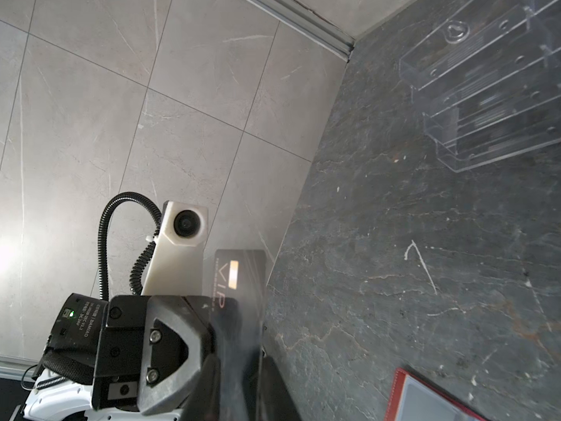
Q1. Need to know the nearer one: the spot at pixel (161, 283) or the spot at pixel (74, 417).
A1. The spot at pixel (161, 283)

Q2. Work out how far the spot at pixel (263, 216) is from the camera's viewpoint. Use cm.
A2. 73.6 centimetres

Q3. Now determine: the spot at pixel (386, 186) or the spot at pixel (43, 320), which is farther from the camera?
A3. The spot at pixel (43, 320)

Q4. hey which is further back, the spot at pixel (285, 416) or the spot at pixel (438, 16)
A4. The spot at pixel (438, 16)

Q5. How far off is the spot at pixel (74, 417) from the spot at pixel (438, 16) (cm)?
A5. 74.6 centimetres

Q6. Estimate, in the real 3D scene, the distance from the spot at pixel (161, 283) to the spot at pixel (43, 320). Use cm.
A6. 67.2 centimetres

